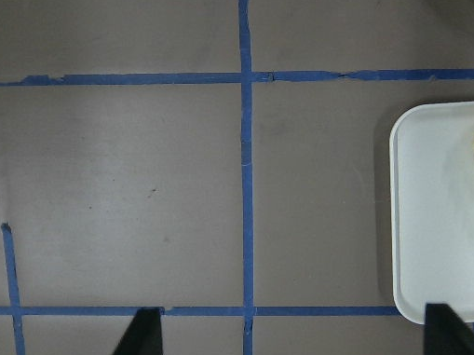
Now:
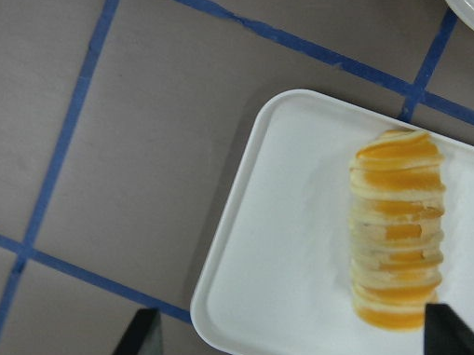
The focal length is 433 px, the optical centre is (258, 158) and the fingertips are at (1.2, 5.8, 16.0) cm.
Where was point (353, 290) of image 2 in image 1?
out of view
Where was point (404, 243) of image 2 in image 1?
out of view
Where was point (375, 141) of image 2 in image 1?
out of view
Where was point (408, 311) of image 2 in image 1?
out of view
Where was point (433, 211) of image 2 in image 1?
out of view
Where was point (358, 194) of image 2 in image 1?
out of view
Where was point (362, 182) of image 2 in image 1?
out of view
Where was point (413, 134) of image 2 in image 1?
out of view
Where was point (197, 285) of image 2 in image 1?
[393, 282]
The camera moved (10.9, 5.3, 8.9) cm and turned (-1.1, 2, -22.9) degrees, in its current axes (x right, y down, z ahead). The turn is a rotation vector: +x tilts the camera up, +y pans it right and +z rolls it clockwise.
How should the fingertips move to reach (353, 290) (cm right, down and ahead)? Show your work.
Match in image 1: out of view, so can't triangulate
Estimated depth ≈ 32.8 cm
Right of the camera = (x − centre x) × depth / focal length = (353 − 258) × 32.8 / 433 = 7.2 cm
Down from the camera = (y − centre y) × depth / focal length = (290 − 158) × 32.8 / 433 = 10.0 cm
From the fingertips = (right, down, depth) − fingertips = (7.2, 10.0, 32.8) − (1.2, 5.8, 16.0) = (6.0, 4.2, 16.8) cm
Would closing now pinch that exact spot? no
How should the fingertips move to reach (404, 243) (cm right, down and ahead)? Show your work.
Match in image 1: out of view, so can't triangulate
Estimated depth ≈ 29.9 cm
Right of the camera = (x − centre x) × depth / focal length = (404 − 258) × 29.9 / 433 = 10.1 cm
Down from the camera = (y − centre y) × depth / focal length = (243 − 158) × 29.9 / 433 = 5.9 cm
From the fingertips = (right, down, depth) − fingertips = (10.1, 5.9, 29.9) − (1.2, 5.8, 16.0) = (8.9, 0.1, 13.9) cm
Would closing now pinch that exact spot? no
